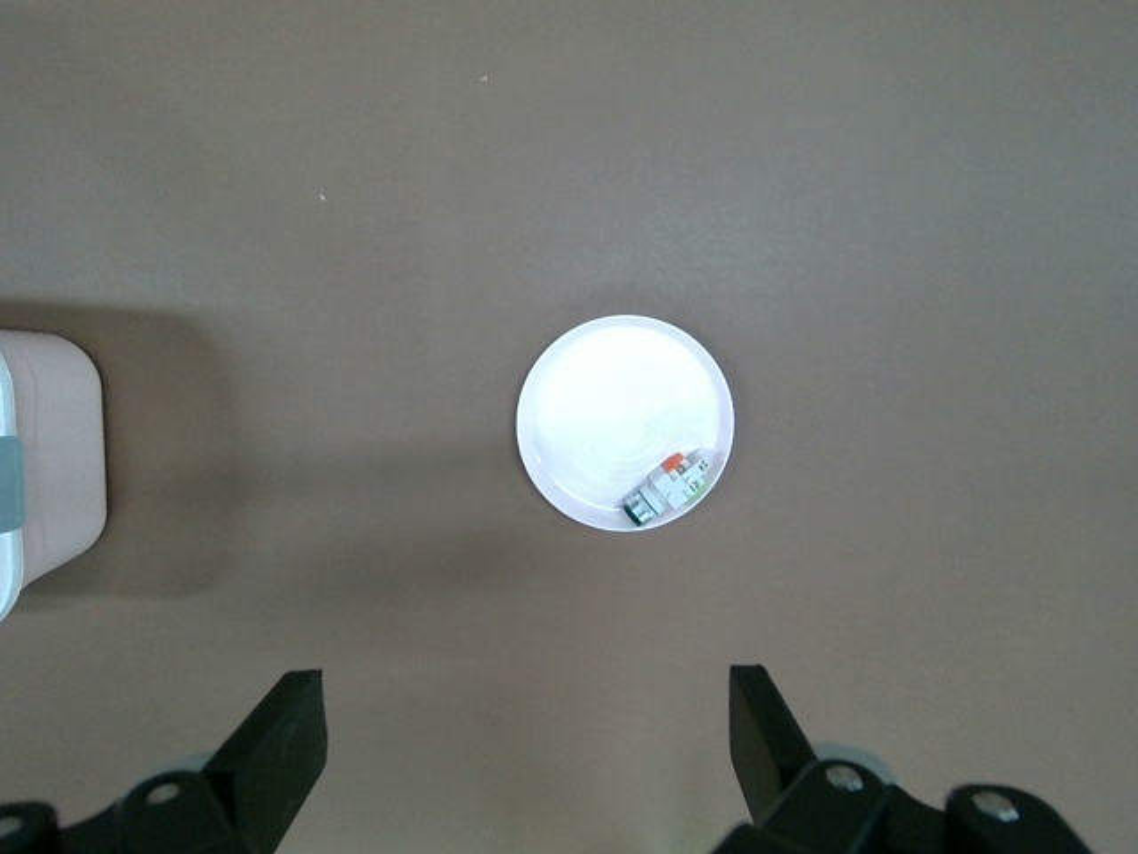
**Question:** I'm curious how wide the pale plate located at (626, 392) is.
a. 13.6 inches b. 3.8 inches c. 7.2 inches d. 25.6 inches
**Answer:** c

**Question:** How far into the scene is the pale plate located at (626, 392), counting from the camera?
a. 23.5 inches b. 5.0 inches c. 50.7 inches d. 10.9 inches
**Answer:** a

